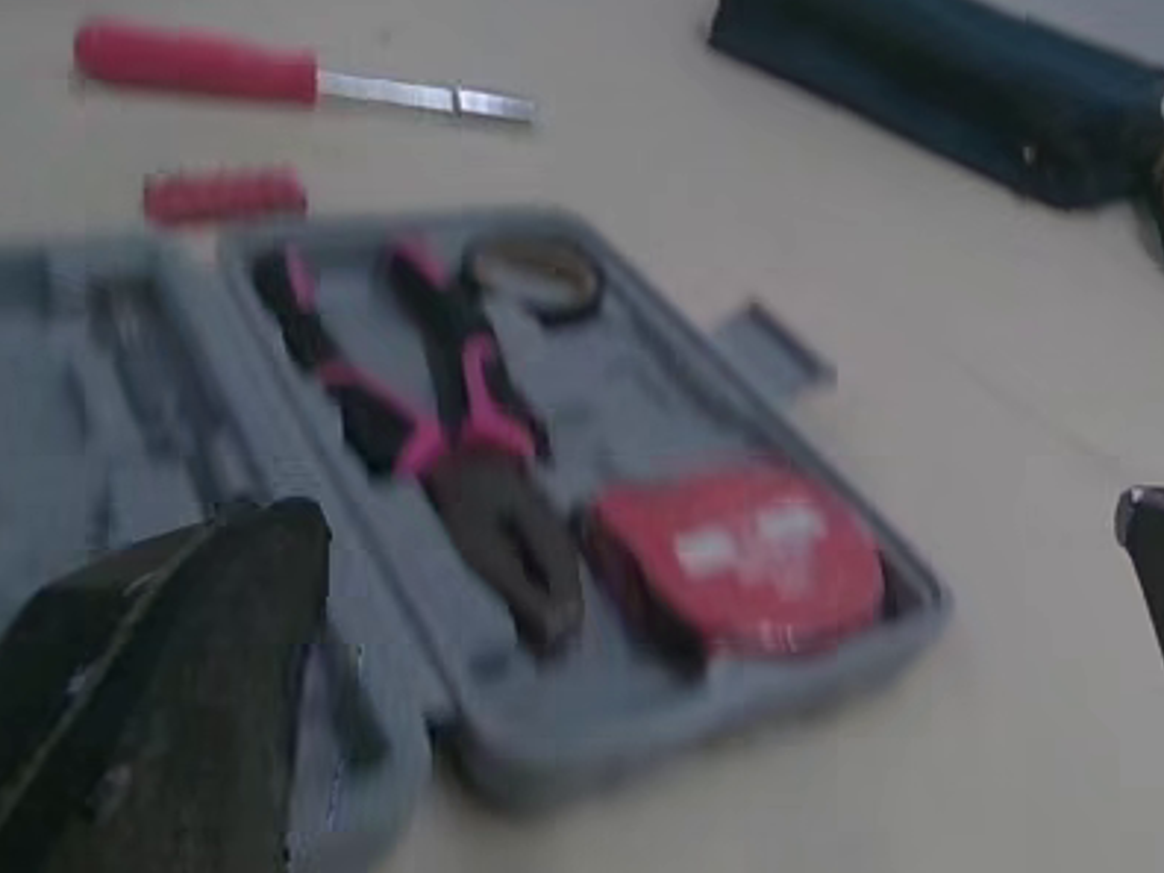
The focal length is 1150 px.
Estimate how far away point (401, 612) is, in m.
0.22
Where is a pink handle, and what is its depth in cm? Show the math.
Position in the image: (116, 54)
Edge pixels: (76, 48), (315, 75)
Apparent size = sqrt((315 - 76)^2 + (75 - 48)^2) = 241 px
True size ≈ 8.3 cm
Distance = focal length * true size / apparent size = 1150 * 8.3 / 241 = 39.6 cm
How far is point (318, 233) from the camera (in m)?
0.33
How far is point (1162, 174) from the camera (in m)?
0.54
